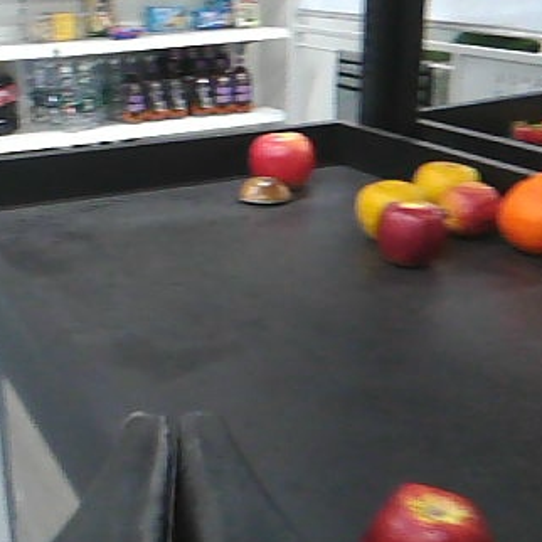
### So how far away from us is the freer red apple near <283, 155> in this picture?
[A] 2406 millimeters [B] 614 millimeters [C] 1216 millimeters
C

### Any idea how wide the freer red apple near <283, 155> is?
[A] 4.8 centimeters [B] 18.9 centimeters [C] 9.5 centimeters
C

